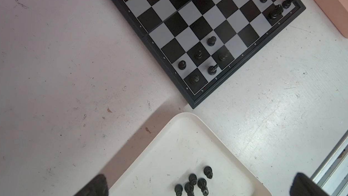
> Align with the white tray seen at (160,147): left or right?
left
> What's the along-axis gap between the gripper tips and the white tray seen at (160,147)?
approximately 6 inches
